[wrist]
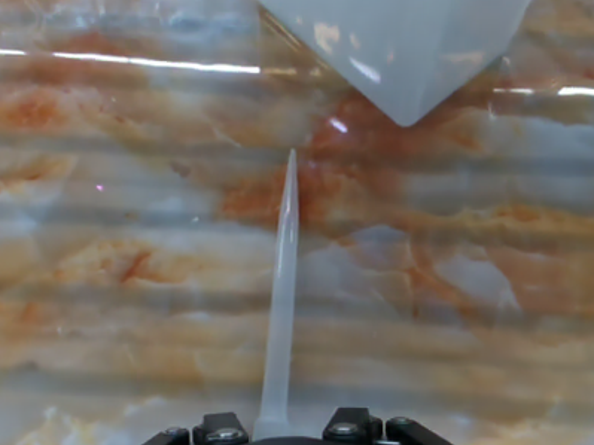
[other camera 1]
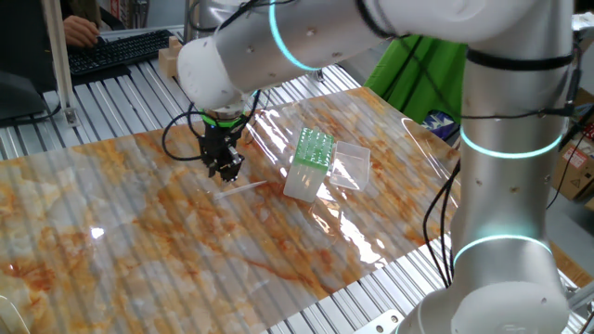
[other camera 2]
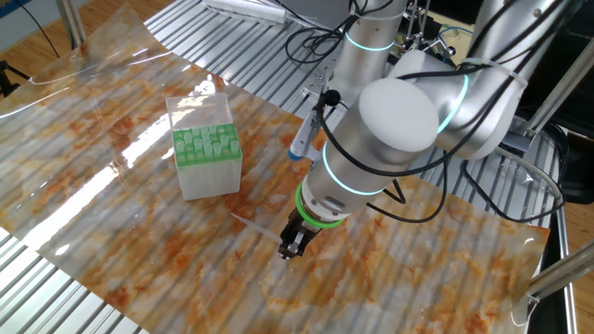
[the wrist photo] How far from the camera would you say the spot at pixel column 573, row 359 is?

Around 29.4 centimeters.

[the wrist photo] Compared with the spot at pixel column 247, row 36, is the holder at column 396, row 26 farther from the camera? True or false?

False.

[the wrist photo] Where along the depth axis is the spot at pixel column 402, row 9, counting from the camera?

Around 28.1 centimeters.

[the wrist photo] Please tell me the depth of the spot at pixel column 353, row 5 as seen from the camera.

Around 30.8 centimeters.

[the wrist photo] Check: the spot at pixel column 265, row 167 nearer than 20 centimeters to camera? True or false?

False.

